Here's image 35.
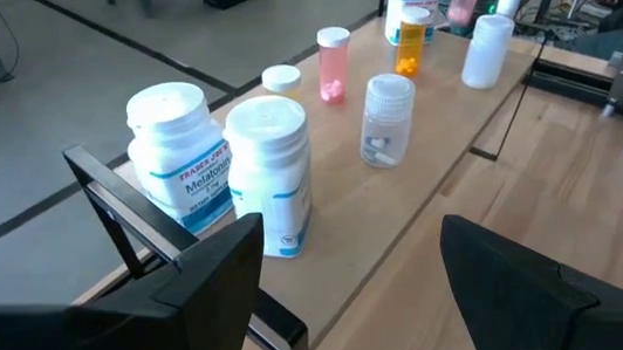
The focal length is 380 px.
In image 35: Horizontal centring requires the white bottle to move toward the right.
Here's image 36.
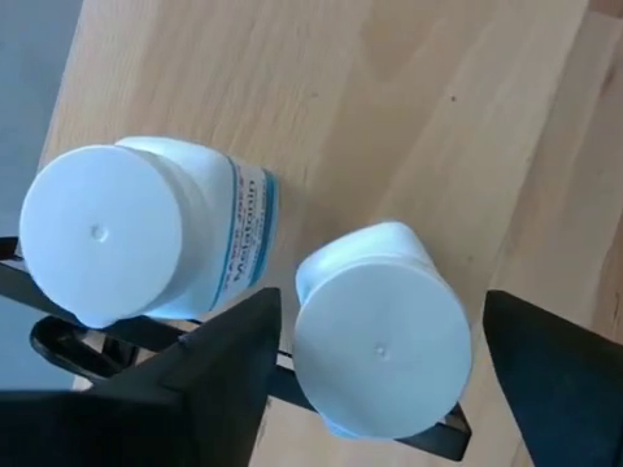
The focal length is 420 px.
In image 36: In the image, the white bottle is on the left.
